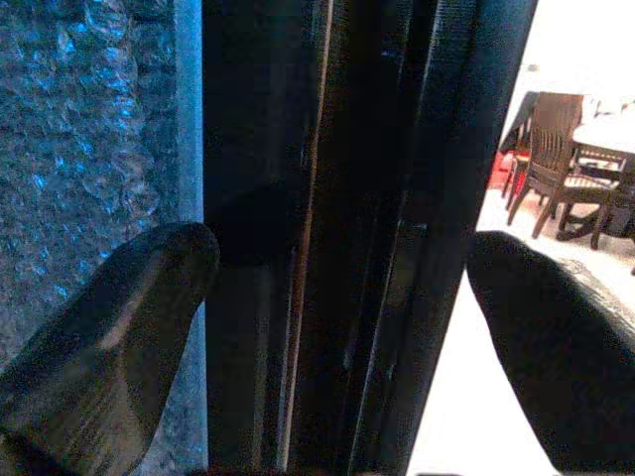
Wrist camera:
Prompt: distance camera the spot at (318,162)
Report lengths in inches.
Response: 4.1 inches

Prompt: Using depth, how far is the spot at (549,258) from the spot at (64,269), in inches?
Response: 5.0 inches

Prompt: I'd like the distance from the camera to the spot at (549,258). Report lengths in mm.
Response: 80 millimeters

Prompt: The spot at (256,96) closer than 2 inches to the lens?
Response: no

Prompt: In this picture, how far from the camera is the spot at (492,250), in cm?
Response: 9.7 centimeters

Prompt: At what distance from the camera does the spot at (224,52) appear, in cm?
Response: 8.8 centimeters

